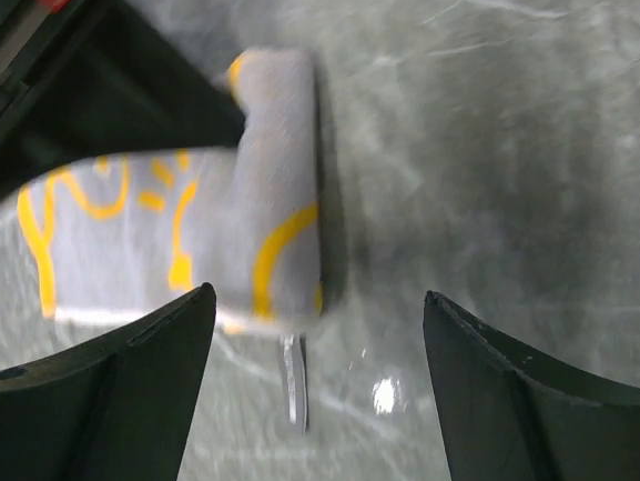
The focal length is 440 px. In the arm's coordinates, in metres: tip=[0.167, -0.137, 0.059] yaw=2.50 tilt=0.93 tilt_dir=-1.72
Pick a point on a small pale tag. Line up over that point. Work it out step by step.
Small pale tag: at (294, 379)
Spot straight below the gripper: (387, 279)
Error right in the image ≈ -0.053 m
Error up in the image ≈ -0.057 m
Image right, in the arm's axes = (cos(yaw), sin(yaw)) = (cos(2.50), sin(2.50)) = (-0.801, 0.598)
Image up, in the arm's axes = (-sin(yaw), cos(yaw)) = (-0.598, -0.801)
Move = error right × image right + error up × image up = -0.053 × (-0.801, 0.598) + (-0.057) × (-0.598, -0.801) = (0.077, 0.014) m
Target = tip + move = (0.167, -0.137) + (0.077, 0.014) = (0.244, -0.123) m
Length of the move = √(0.077² + 0.014²) = 0.078 m
Lined up before moving (within 0.02 m)? 0.078 ≥ 0.02, so no
